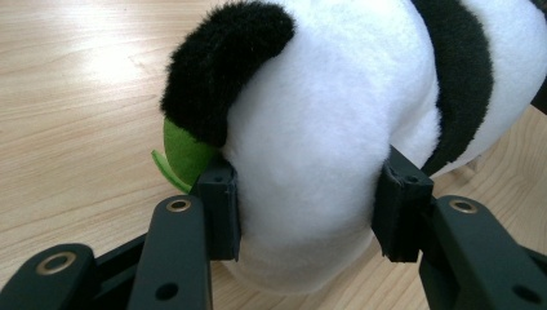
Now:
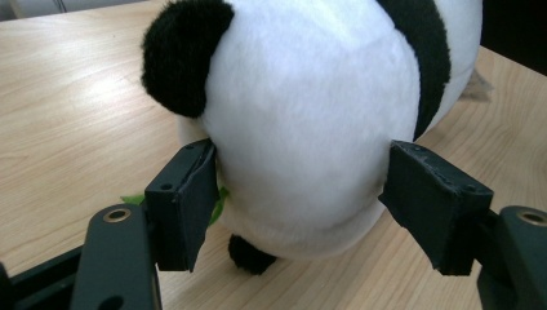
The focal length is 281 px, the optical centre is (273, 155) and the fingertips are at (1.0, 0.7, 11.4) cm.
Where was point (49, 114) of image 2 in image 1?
[36, 86]
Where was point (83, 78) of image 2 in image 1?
[82, 50]
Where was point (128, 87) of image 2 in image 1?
[130, 69]
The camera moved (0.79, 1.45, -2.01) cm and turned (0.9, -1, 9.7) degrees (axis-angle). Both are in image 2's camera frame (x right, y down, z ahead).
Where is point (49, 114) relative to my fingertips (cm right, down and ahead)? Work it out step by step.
Same point in image 1: (36, 86)
Lens distortion: small
Without the rotation = (36, 86) rotated by (-0.9, 1, -9.7) degrees = (37, 131)
Shift in y = 131 − 114 = 17 px
Pixels from centre = 131 − 155 = -24 px
Depth = (focal length × move down − pixels from centre × move ahead) ÷ shift = (281 × 1.45 − (-24) × (-2.01)) ÷ 17 = (407.45 − 48.24) ÷ 17 = 359.21 ÷ 17 = 21.1 cm
Right of the camera ≈ -17.0 cm
Down from the camera ≈ -3.1 cm
From the fingertips = (right, down, depth) − fingertips = (-17.0, -3.1, 21.1) − (1.0, 0.7, 11.4) = (-18.0, -3.8, 9.7) cm
Between the fingers? no
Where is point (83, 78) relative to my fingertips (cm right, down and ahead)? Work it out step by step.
Same point in image 1: (82, 50)
Lens distortion: small
Without the rotation = (82, 50) rotated by (-0.9, 1, -9.7) degrees = (76, 89)
Shift in y = 89 − 78 = 11 px
Pixels from centre = 89 − 155 = -66 px
Depth = (focal length × move down − pixels from centre × move ahead) ÷ shift = (281 × 1.45 − (-66) × (-2.01)) ÷ 11 = (407.45 − 132.66) ÷ 11 = 274.79 ÷ 11 = 25.0 cm
Right of the camera ≈ -17.2 cm
Down from the camera ≈ -6.9 cm
From the fingertips = (right, down, depth) − fingertips = (-17.2, -6.9, 25.0) − (1.0, 0.7, 11.4) = (-18.2, -7.6, 13.6) cm
Between the fingers? no
